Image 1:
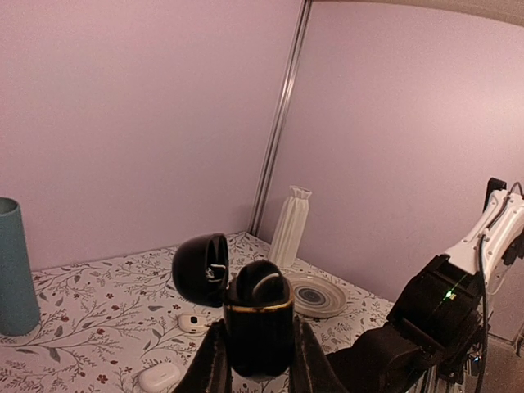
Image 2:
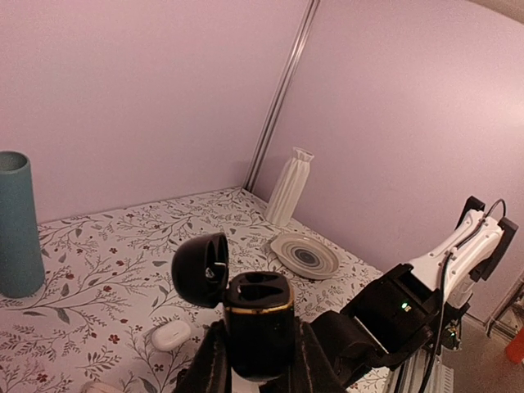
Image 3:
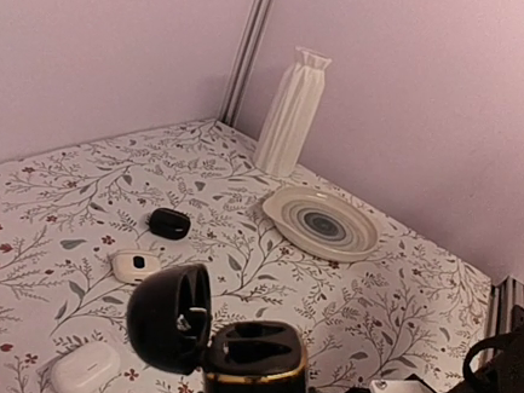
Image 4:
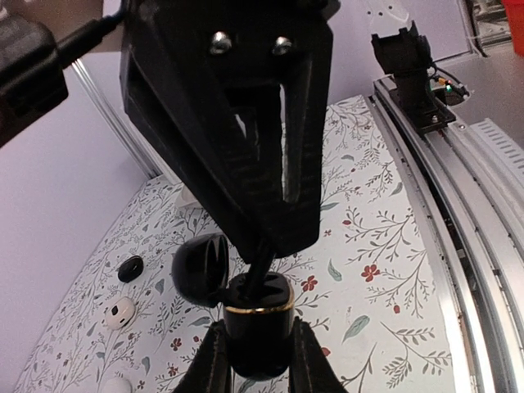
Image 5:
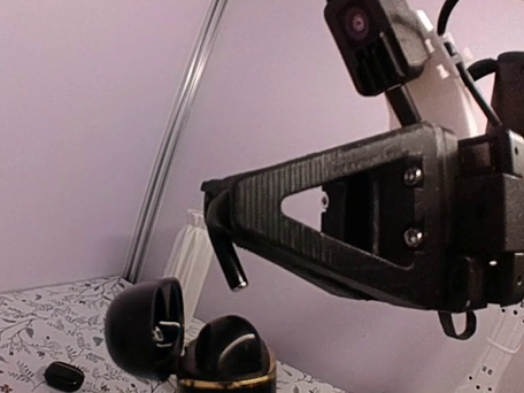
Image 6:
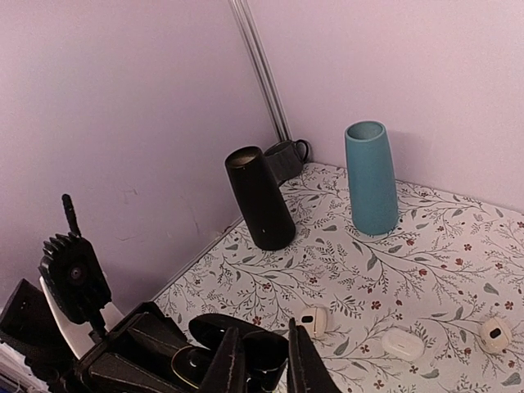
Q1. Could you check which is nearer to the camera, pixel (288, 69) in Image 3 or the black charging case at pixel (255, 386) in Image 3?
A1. The black charging case at pixel (255, 386) in Image 3.

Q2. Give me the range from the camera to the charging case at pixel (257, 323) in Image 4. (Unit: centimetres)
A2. About 7.0 centimeters.

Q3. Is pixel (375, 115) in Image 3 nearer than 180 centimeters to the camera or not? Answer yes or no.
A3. Yes.

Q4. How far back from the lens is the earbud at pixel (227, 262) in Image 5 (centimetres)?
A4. About 12.6 centimeters.

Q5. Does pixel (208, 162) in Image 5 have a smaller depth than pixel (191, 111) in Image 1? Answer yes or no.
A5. No.

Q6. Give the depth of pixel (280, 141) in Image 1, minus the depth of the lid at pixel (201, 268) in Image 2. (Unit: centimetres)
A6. 92.7 centimeters.

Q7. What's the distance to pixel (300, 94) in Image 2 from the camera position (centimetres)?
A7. About 93.5 centimeters.

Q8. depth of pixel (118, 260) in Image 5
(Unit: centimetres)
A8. About 91.4 centimeters.

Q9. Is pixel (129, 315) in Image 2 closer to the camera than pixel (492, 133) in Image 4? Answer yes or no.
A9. No.

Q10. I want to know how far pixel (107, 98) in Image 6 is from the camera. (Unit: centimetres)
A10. About 47.9 centimeters.

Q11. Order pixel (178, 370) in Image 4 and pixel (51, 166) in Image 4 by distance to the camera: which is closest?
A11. Pixel (178, 370) in Image 4.

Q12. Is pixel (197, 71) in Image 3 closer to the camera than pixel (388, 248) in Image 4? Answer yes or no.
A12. No.

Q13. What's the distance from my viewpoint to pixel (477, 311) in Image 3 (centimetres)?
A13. About 59.1 centimeters.

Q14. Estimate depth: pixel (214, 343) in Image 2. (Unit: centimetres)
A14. About 7.9 centimeters.

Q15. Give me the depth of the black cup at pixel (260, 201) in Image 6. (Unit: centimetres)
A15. About 51.7 centimeters.

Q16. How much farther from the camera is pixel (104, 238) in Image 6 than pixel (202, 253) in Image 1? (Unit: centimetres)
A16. 45.4 centimeters.

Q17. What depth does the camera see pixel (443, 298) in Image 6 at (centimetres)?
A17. About 37.0 centimeters.

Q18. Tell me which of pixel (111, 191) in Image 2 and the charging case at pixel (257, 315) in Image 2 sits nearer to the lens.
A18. The charging case at pixel (257, 315) in Image 2.

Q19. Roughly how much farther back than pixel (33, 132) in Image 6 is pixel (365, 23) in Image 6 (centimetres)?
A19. About 6.1 centimeters.

